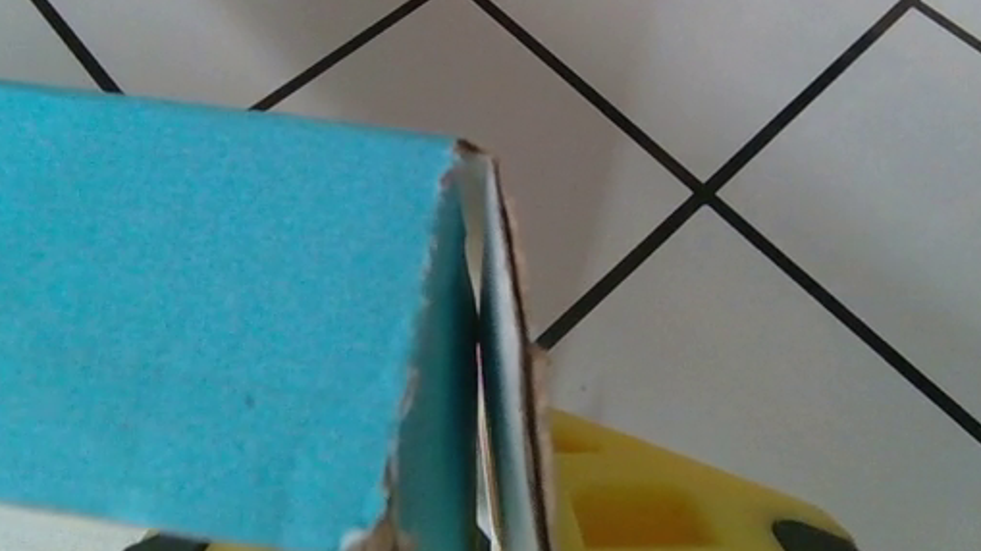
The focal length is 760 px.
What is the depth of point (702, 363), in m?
0.18
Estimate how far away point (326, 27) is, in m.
0.23
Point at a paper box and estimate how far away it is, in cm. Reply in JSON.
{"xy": [201, 322], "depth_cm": 4.3}
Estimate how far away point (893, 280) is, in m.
0.19
